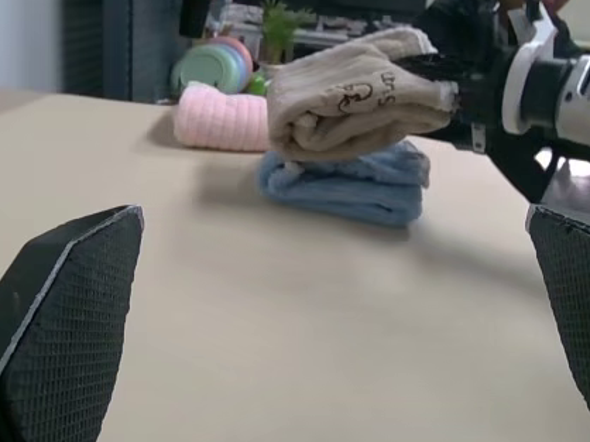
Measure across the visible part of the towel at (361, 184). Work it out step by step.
Physical size ≈ 14.1 cm
Edge pixels: (259, 184), (426, 184)
Size in the image = 426 - 259 = 167 px
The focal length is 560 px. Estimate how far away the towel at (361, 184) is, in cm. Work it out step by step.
Depth = focal length · physical size / size in the image = 560 · 14.1 / 167 = 47.3 cm
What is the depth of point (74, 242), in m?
0.076
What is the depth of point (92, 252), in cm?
8.0
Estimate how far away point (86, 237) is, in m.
0.079
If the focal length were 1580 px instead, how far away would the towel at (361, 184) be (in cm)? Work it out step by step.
Depth = focal length · physical size / size in the image = 1580 · 14.1 / 167 = 133.4 cm
